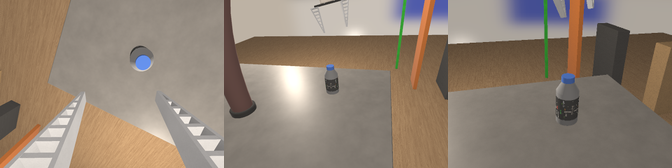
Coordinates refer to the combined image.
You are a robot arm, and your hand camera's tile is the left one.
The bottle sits 0.14 meters from the gripper's fingertips.
